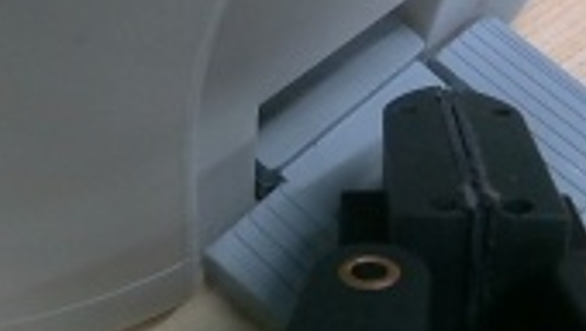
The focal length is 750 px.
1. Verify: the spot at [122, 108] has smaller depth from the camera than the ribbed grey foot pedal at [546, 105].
yes
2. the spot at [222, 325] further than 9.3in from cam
no
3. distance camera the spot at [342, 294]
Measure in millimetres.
about 67mm
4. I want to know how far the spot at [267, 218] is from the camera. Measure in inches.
about 4.0in
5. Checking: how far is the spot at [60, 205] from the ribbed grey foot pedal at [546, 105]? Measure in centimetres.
about 8.5cm
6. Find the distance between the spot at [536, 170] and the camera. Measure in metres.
about 0.081m
